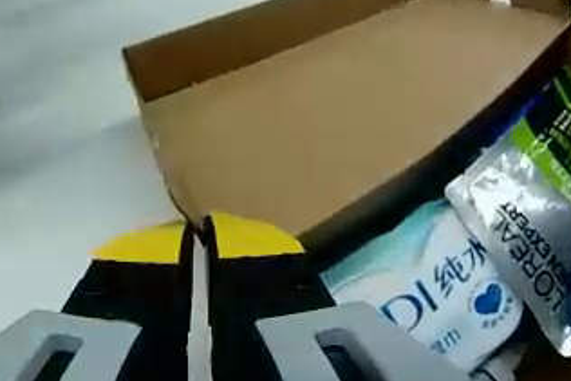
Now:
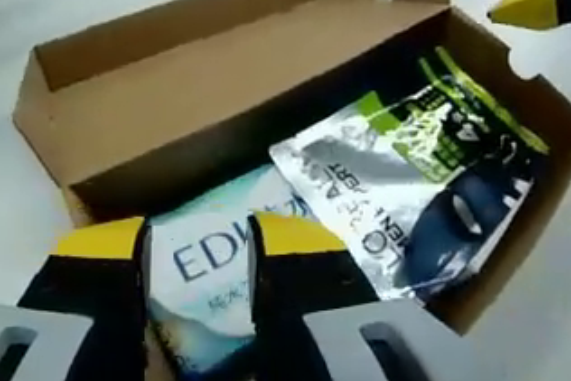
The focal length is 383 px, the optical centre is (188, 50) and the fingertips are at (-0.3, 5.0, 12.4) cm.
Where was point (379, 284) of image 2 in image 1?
[547, 326]
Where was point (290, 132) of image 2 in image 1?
[458, 168]
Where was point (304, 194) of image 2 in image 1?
[482, 239]
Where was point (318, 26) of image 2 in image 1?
[424, 29]
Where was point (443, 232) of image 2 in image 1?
out of view
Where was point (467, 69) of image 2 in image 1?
out of view
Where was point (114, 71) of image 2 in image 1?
[213, 80]
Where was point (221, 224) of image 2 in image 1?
[401, 287]
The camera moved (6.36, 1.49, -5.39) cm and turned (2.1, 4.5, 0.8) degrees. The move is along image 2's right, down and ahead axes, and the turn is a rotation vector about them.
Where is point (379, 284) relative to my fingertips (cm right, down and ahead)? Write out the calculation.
Match in image 1: (547, 326)
Lens distortion: too large to triangulate
Depth ≈ 13.2 cm
Right of the camera ≈ 8.6 cm
Down from the camera ≈ 10.5 cm
Offset = (right, down, depth) - fingertips = (8.6, 10.5, 13.2) - (-0.3, 5.0, 12.4) = (8.9, 5.5, 0.8) cm
Is that point where the fingertips would close? no
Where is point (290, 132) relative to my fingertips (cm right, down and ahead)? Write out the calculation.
Match in image 1: (458, 168)
Lens distortion: too large to triangulate
Depth ≈ 21.7 cm
Right of the camera ≈ 6.0 cm
Down from the camera ≈ 4.8 cm
Offset = (right, down, depth) - fingertips = (6.0, 4.8, 21.7) - (-0.3, 5.0, 12.4) = (6.3, -0.2, 9.3) cm
Is that point where the fingertips would close? no
